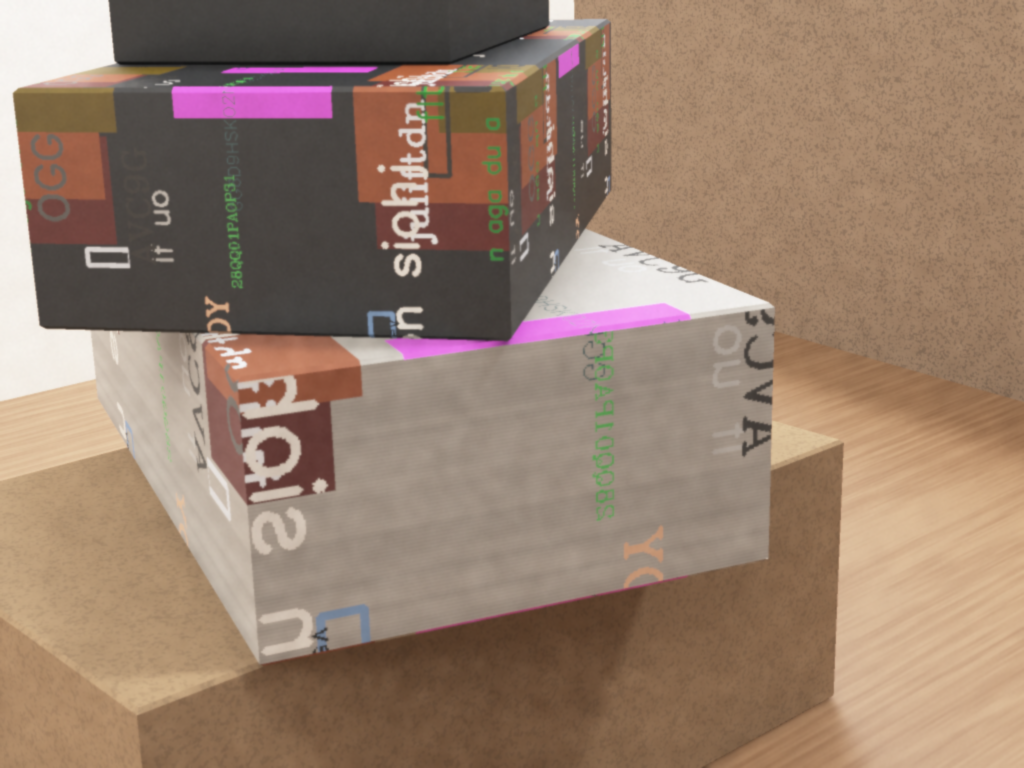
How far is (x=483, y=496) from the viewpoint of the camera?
27.8cm

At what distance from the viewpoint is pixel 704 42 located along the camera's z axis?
28.49 inches

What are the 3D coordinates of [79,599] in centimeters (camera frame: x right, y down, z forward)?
(-8.2, 4.1, 29.8)

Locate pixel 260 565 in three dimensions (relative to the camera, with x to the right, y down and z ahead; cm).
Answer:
(-4.2, 3.0, 26.4)

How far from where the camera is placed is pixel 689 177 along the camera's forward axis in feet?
2.460

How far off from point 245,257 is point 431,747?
0.332 feet

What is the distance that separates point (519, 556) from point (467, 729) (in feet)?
0.149

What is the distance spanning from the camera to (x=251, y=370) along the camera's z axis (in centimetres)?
25.8

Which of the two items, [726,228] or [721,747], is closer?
[721,747]

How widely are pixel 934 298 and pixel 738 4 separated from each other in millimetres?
163

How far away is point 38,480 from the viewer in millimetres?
361

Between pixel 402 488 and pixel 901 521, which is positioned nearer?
pixel 402 488

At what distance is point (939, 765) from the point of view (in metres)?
0.363

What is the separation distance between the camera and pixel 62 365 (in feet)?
9.671

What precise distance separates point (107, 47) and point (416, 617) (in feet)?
9.095

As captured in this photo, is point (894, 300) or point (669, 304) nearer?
point (669, 304)

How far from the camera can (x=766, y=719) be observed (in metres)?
0.377

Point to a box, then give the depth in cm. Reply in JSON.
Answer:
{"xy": [460, 455], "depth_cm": 27.4}
